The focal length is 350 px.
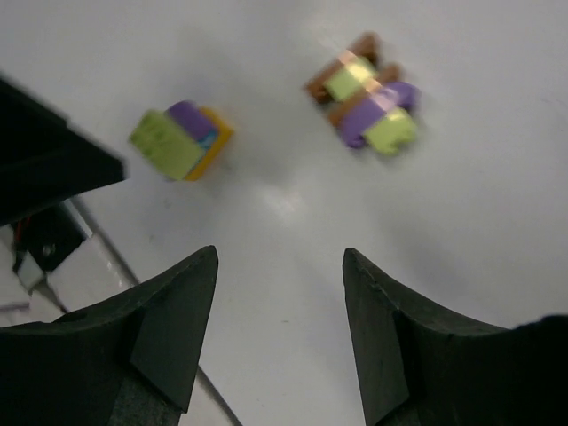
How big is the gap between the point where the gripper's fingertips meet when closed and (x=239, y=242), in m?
0.18

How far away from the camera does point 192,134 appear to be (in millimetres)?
274

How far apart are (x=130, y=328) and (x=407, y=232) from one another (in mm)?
245

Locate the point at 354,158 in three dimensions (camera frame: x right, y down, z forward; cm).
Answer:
(5.2, -4.3, 28.7)

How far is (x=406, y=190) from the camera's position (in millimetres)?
278

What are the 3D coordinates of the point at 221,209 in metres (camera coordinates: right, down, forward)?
(-0.065, -0.001, 0.329)

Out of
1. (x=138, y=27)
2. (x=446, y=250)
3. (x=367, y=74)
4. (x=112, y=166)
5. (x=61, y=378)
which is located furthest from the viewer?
(x=138, y=27)

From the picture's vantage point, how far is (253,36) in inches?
11.82

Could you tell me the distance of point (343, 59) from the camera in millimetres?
250

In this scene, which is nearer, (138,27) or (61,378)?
(61,378)

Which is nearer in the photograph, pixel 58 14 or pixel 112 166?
pixel 112 166

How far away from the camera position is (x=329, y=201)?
11.72 inches

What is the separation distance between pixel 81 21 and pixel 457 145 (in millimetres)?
378

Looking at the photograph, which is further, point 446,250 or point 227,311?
point 227,311

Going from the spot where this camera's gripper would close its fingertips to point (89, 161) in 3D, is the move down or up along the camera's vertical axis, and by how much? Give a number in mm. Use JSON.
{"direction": "up", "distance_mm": 43}

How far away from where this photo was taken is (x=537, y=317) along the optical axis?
0.855ft

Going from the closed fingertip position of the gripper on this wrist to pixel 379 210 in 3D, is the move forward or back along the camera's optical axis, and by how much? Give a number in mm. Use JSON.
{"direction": "forward", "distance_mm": 137}

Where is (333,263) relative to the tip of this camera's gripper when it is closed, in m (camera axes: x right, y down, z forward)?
(0.042, 0.026, 0.153)

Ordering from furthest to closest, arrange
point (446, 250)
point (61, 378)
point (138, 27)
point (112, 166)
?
point (138, 27) > point (446, 250) > point (112, 166) > point (61, 378)

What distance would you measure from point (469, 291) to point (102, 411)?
0.27 meters

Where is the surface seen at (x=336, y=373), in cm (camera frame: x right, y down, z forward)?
(4.1, 14.6, 31.4)

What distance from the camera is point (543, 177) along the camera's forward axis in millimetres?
249

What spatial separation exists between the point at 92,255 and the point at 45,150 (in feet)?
0.84

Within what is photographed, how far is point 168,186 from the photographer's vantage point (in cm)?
34.3

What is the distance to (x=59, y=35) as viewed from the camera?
36.0 cm

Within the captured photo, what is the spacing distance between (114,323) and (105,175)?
138 mm

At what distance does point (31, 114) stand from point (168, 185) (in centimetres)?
19.9
